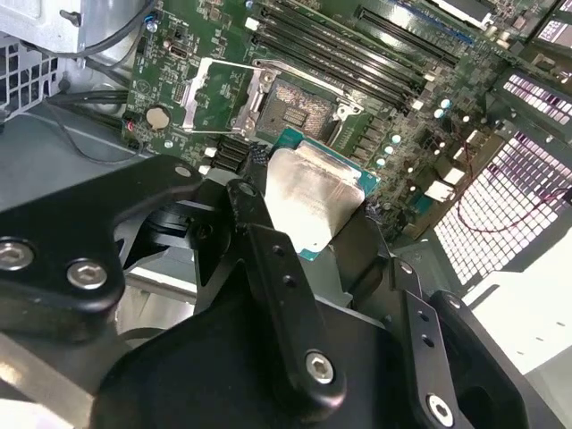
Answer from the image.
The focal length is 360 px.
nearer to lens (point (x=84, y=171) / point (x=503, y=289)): Point (x=503, y=289)
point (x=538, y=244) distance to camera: 23.0 cm
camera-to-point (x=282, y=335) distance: 6.4 cm
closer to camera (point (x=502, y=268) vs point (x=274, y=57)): Point (x=502, y=268)
